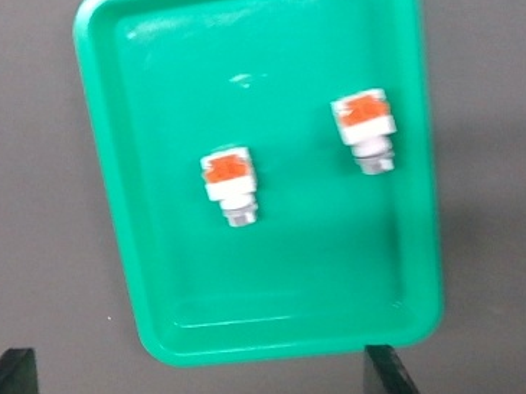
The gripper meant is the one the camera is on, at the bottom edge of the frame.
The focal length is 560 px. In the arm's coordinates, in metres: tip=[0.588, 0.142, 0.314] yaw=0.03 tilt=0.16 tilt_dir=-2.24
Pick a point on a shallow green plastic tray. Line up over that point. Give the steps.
Shallow green plastic tray: pixel (202, 61)
Spot straight below the gripper: (264, 165)
Error right in the picture ≈ -0.051 m
Error up in the picture ≈ 0.090 m
Picture right, in the arm's axes = (cos(yaw), sin(yaw)) = (cos(0.03), sin(0.03)) = (1.000, 0.030)
Picture up, in the arm's axes = (-sin(yaw), cos(yaw)) = (-0.030, 1.000)
Move = error right × picture right + error up × picture up = -0.051 × (1.000, 0.030) + 0.090 × (-0.030, 1.000) = (-0.054, 0.088) m
Goal = tip + move = (0.588, 0.142) + (-0.054, 0.088) = (0.534, 0.230) m
Length of the move = √((-0.054)² + 0.088²) = 0.103 m
Lined up already (within 0.02 m)? 0.103 ≥ 0.02, so no
